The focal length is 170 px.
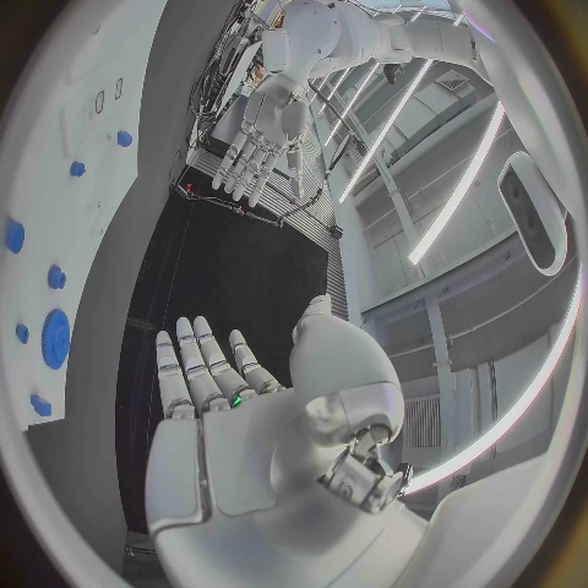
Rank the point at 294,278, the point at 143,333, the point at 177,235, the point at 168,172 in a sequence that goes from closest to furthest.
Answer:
the point at 168,172 → the point at 143,333 → the point at 177,235 → the point at 294,278

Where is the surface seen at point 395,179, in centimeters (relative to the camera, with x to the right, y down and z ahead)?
(205.2, -177.0, 249.9)

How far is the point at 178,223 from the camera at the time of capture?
77.3cm

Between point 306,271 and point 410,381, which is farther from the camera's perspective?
point 410,381

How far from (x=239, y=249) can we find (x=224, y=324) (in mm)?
389

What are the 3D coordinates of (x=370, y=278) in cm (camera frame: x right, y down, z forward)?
(136.9, -20.6, 255.3)

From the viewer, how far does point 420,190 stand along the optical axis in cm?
212.1

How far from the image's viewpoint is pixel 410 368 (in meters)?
1.918

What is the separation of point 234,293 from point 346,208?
267.8 centimetres

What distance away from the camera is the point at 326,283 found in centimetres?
149.7

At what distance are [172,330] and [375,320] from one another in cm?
234.9

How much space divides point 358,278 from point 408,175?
200.5cm

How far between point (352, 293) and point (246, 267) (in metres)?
1.483

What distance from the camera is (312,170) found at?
2522 mm

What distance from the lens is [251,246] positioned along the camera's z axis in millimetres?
1066

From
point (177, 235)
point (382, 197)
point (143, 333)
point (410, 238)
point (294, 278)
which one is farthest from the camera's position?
point (382, 197)

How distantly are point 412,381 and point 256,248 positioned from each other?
2486mm

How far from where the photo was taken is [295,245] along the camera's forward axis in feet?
4.376

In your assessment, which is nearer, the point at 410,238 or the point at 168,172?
the point at 168,172

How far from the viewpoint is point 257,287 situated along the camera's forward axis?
103.3cm

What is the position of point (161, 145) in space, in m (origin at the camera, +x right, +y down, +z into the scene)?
(-0.337, -0.316, 0.289)

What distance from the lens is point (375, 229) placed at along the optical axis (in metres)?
2.934
